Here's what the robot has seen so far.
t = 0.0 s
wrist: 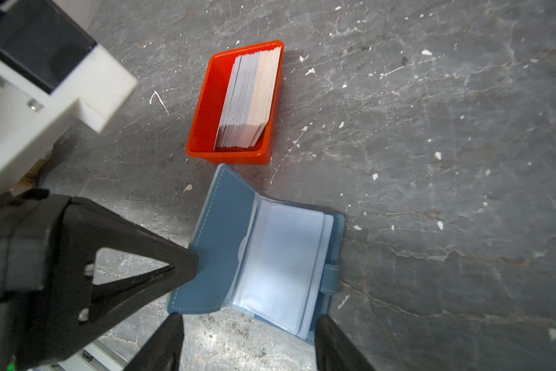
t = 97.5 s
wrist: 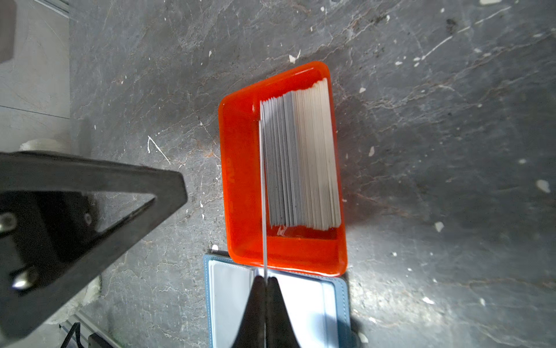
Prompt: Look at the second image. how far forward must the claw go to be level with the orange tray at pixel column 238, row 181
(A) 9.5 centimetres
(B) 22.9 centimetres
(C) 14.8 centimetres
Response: A

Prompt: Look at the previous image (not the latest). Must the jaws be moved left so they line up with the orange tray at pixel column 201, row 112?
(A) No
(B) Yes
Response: B

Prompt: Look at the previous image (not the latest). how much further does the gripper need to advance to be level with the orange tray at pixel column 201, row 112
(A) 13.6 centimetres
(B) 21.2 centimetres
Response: B

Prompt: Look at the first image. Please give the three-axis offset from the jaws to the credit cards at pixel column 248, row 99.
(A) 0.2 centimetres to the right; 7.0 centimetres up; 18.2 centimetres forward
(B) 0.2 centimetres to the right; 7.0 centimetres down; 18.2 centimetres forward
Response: A

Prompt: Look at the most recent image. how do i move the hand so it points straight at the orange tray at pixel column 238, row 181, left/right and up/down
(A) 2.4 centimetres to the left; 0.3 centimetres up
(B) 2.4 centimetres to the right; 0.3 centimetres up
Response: A

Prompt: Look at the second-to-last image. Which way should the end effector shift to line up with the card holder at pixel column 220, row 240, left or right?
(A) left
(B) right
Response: A

